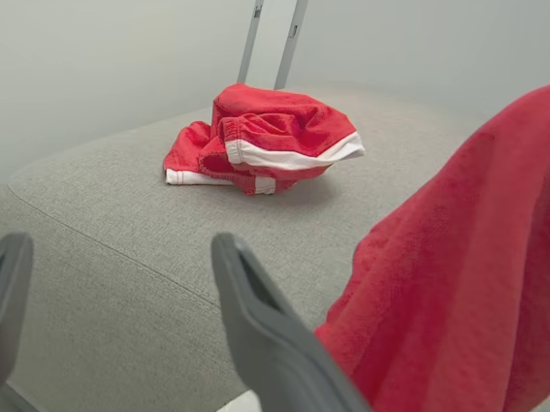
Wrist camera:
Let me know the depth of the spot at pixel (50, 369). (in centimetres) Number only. 42.8
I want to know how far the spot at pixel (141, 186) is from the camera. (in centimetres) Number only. 46.3
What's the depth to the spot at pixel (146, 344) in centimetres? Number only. 37.0
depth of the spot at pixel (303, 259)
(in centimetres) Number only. 41.1
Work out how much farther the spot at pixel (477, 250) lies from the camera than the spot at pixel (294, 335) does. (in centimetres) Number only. 15.3
